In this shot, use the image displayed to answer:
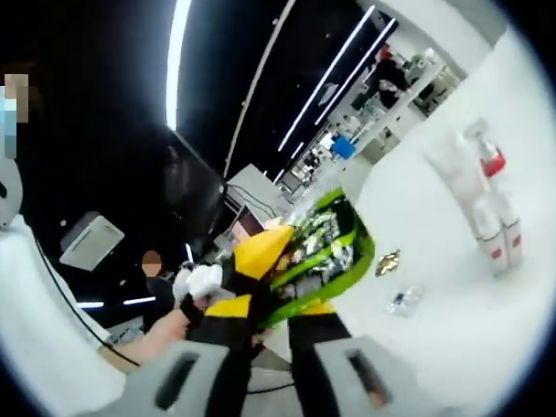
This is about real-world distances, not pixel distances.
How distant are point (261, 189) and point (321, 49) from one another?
3798 millimetres

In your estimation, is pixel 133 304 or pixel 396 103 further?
pixel 133 304

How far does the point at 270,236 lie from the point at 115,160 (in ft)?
8.01

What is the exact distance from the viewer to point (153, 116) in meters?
1.63

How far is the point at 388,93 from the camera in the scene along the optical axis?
2.60 metres

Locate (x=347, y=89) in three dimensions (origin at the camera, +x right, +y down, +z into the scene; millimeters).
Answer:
(2016, -3428, 4488)

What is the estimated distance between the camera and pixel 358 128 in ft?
15.71

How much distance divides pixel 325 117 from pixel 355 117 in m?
1.11

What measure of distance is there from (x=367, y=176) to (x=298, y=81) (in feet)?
8.57

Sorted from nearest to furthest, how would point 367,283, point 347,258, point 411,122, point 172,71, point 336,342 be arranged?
point 336,342, point 347,258, point 367,283, point 172,71, point 411,122

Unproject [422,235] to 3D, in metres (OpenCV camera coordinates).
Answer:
(0.310, 0.057, 0.323)

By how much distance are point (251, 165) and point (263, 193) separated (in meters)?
0.96

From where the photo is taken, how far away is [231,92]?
8.033ft

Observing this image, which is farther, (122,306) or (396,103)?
(122,306)

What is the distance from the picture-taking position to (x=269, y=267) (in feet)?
0.43

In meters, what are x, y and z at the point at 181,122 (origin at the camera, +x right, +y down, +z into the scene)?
(-1.313, -1.195, 2.202)

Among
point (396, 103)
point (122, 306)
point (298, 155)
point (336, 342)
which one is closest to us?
point (336, 342)

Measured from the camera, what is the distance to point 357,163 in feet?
8.68

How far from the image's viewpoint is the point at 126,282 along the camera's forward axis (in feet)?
10.77

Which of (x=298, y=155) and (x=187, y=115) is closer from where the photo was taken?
(x=187, y=115)

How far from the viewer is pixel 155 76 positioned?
124.8 cm

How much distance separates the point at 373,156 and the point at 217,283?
3330 millimetres

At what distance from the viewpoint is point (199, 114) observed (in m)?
2.37
